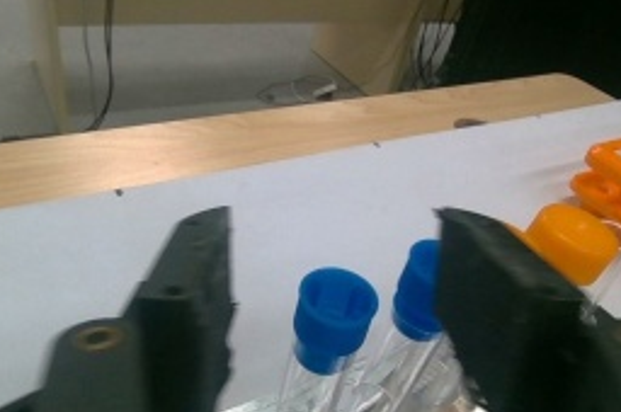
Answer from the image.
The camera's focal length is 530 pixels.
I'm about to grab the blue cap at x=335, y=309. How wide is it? 1.5 cm
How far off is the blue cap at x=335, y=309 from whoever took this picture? 11.2 cm
